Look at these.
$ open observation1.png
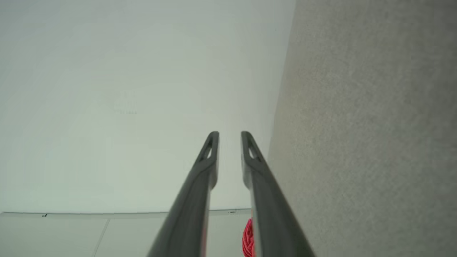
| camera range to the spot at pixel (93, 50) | 54.9 cm |
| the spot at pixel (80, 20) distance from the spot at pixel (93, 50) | 8.7 cm |
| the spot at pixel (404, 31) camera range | 11.5 cm |
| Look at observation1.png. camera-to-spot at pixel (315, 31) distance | 23.0 cm |
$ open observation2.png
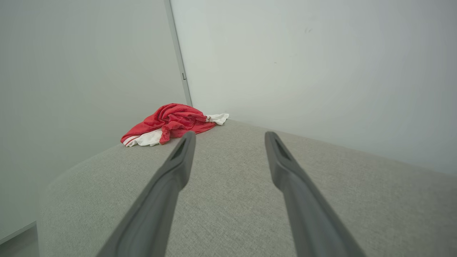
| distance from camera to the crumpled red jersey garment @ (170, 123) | 46.9 cm |
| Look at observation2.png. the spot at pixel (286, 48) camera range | 56.5 cm |
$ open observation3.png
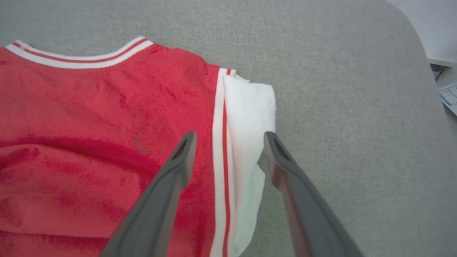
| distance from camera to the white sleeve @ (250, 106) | 15.0 cm |
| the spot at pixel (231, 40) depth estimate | 19.4 cm |
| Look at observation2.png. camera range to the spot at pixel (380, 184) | 26.7 cm |
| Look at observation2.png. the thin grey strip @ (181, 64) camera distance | 94.0 cm |
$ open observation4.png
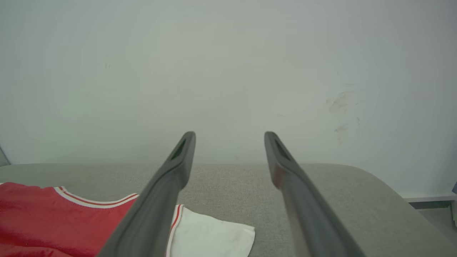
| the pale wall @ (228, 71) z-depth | 53.0 cm |
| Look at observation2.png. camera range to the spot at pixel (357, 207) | 23.0 cm |
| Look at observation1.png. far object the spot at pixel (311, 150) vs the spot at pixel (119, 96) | The spot at pixel (119, 96) |
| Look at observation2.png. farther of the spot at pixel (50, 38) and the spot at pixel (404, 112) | The spot at pixel (50, 38) |
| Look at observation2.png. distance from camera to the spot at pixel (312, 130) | 60.2 cm |
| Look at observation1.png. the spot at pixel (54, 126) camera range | 70.6 cm |
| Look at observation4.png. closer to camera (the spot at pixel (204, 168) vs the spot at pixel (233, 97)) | The spot at pixel (204, 168) |
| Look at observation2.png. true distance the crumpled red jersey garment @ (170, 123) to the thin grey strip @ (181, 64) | 58.2 cm |
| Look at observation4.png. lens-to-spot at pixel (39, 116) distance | 63.5 cm |
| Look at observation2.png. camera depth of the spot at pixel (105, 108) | 72.8 cm |
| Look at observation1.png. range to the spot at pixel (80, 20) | 50.0 cm |
